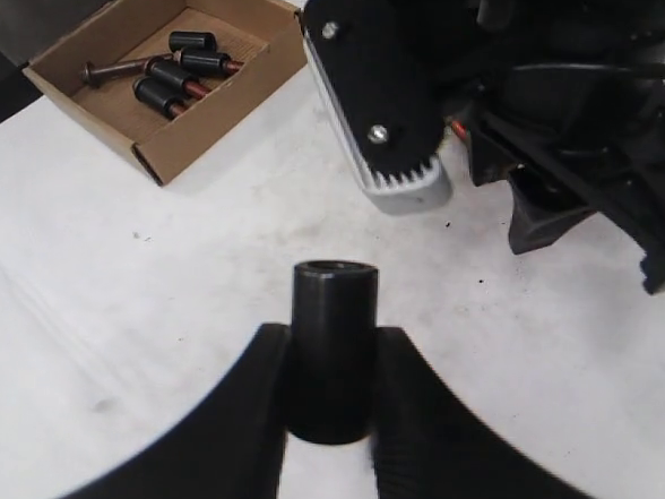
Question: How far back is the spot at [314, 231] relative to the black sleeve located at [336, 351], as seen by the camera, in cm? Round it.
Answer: Depth difference is 21 centimetres.

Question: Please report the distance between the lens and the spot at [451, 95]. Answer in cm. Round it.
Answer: About 17 centimetres.

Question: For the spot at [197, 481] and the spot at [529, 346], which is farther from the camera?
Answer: The spot at [529, 346], by depth.

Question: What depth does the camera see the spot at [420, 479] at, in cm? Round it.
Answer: The camera is 7 centimetres from the spot at [420, 479].

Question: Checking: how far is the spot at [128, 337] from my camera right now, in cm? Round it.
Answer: Estimated at 31 centimetres.

